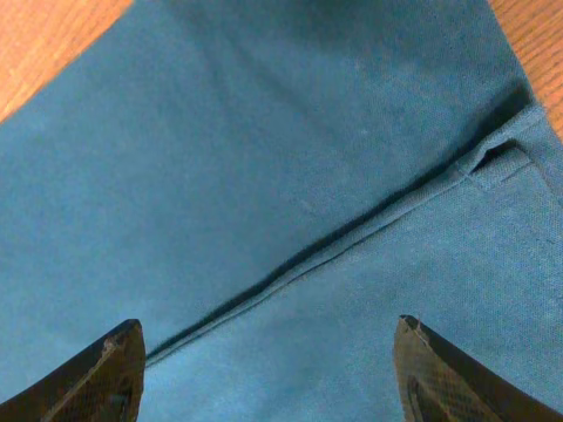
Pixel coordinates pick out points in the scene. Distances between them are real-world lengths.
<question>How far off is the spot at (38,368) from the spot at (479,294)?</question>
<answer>353 millimetres</answer>
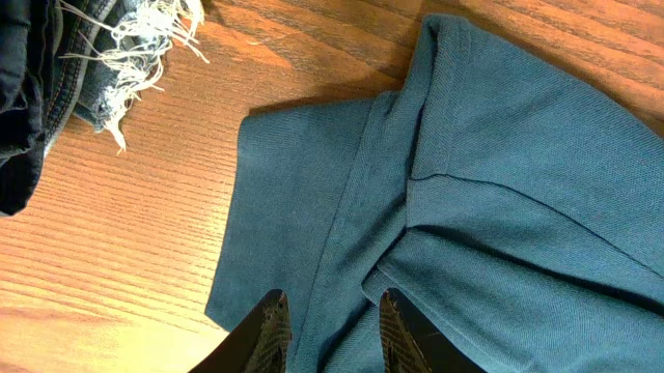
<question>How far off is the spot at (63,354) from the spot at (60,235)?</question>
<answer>88 millimetres</answer>
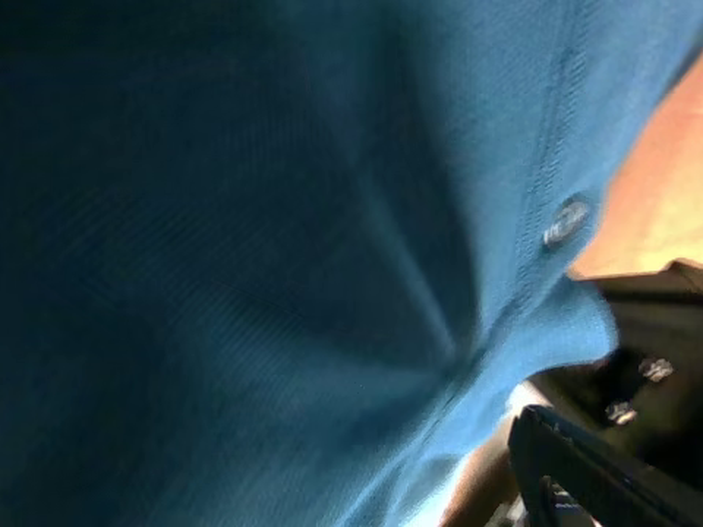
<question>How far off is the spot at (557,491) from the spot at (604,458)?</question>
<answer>14 millimetres</answer>
